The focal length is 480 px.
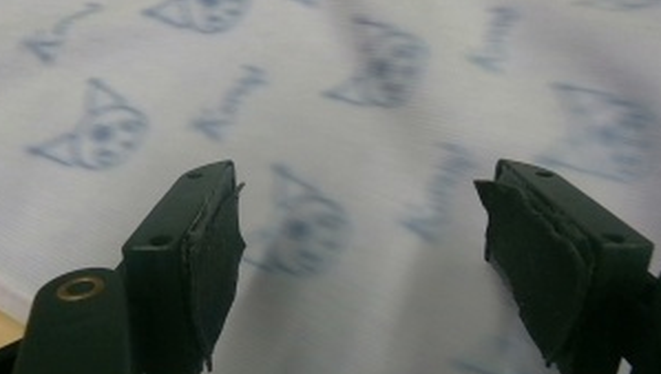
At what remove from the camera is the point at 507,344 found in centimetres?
13.3

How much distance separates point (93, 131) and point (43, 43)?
4.6 centimetres

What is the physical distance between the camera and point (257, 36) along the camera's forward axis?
181 mm

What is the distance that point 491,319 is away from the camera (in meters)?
0.135

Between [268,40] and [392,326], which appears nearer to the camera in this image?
[392,326]

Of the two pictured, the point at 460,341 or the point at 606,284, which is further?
the point at 460,341

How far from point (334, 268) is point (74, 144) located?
0.098 m

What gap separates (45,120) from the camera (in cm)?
16.6

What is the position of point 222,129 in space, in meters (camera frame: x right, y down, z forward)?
(-0.037, -0.019, 0.164)

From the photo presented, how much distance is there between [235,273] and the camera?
0.330ft

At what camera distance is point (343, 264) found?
14.3 centimetres

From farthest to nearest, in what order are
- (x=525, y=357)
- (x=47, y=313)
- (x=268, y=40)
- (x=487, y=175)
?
(x=268, y=40)
(x=487, y=175)
(x=525, y=357)
(x=47, y=313)

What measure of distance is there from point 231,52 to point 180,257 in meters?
0.121

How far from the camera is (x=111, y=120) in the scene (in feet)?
0.542

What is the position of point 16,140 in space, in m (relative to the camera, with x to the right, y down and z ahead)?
(-0.106, -0.016, 0.163)

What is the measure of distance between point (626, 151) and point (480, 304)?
0.243ft

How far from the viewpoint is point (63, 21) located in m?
0.183

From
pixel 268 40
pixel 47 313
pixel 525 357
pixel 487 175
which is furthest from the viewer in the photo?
pixel 268 40

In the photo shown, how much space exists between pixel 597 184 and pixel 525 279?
0.264 feet

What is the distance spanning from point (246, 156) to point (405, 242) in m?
0.059

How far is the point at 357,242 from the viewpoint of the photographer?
0.477 feet

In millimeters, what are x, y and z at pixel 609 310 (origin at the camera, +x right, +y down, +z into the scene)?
(44, 20, 75)

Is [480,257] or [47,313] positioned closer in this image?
[47,313]
